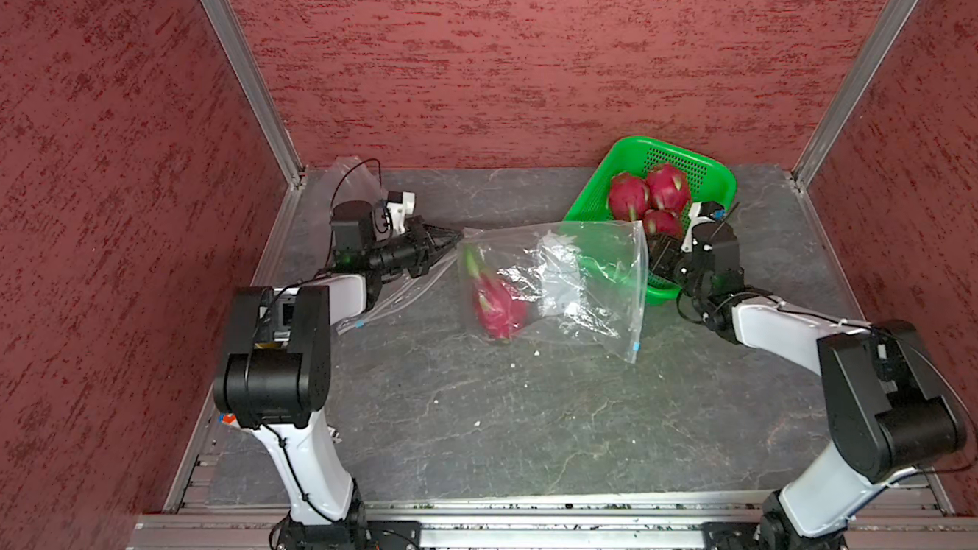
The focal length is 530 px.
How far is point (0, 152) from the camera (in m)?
0.57
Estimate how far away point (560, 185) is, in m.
1.22
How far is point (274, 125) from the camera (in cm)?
113.7
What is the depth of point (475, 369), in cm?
93.2
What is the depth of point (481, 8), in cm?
95.3
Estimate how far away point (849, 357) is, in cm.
49.3
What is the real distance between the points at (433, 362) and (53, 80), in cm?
65.1
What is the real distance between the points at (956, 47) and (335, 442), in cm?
116.2
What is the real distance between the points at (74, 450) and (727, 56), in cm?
118.3
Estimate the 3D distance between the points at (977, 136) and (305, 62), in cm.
115.5
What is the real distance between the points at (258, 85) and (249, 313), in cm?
69.0
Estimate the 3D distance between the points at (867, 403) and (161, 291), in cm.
93.6
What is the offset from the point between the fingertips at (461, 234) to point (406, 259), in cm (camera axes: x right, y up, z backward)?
-8.0, -3.9, 7.6
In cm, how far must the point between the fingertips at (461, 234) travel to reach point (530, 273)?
15.0
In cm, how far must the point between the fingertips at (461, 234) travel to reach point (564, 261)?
19.8
